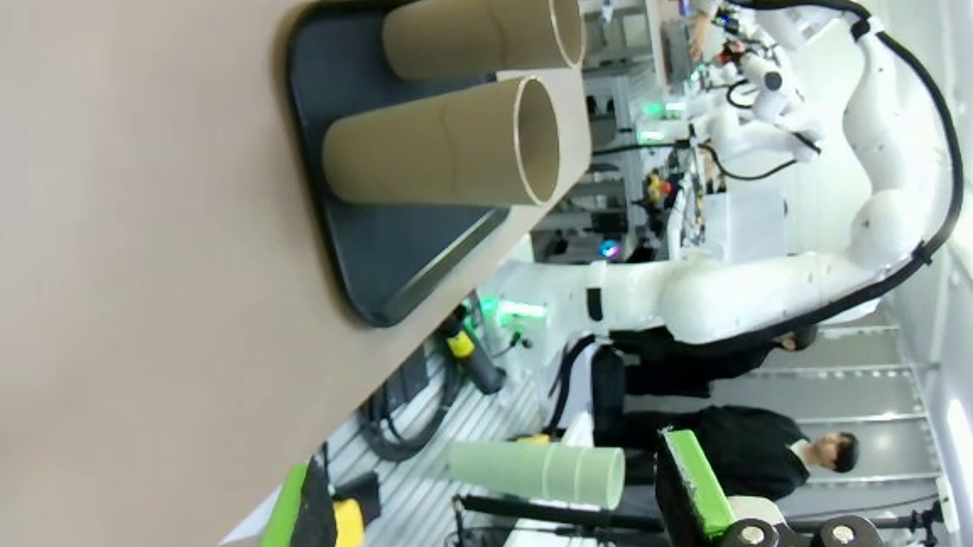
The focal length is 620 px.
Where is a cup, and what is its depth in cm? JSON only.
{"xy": [519, 19], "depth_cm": 44.2}
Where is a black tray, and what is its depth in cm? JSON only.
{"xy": [391, 250], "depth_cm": 51.6}
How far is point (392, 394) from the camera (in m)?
0.744
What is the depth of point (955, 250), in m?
3.110
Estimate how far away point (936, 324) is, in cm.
335.3
